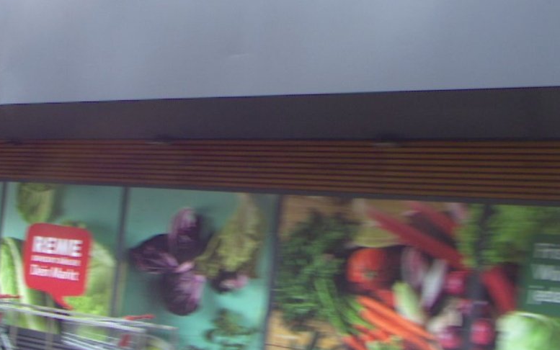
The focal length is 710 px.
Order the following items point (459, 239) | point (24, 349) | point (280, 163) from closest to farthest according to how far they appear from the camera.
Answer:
point (459, 239)
point (280, 163)
point (24, 349)

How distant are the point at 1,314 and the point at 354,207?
210 inches

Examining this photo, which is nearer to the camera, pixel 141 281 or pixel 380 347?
pixel 380 347

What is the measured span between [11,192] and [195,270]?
3.31 metres

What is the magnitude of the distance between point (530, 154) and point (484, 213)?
0.68m

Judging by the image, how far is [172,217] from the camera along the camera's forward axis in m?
9.06

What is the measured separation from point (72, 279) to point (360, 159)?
13.6 feet

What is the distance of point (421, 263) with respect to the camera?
792 cm

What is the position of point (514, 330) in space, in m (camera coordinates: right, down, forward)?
(2.27, 1.50, 7.47)

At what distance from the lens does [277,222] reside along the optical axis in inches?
336

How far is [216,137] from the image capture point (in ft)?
28.9

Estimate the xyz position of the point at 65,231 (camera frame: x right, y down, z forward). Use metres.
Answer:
(-2.98, 0.72, 9.63)

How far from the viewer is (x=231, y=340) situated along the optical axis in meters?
8.49

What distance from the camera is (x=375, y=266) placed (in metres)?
8.08

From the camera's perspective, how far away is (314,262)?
824 centimetres

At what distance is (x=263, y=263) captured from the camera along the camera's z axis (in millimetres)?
8495

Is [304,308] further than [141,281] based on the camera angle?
No

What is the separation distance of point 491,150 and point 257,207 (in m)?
2.55

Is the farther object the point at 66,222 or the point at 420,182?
the point at 66,222

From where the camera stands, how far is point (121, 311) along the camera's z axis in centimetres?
907

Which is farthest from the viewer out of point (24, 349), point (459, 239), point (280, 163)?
point (24, 349)

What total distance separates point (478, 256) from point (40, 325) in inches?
226

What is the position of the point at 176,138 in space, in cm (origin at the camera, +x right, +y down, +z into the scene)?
(-130, -45, 908)
